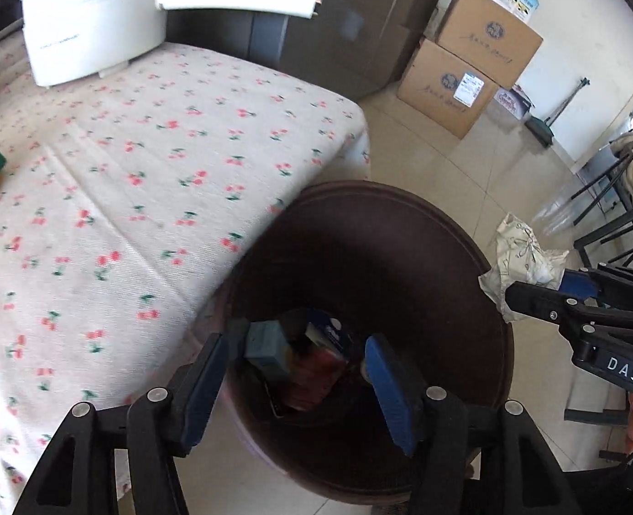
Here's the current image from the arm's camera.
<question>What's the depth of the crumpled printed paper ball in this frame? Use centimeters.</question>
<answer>15 centimetres</answer>
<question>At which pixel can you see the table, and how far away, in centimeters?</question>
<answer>column 124, row 196, 14 centimetres</answer>
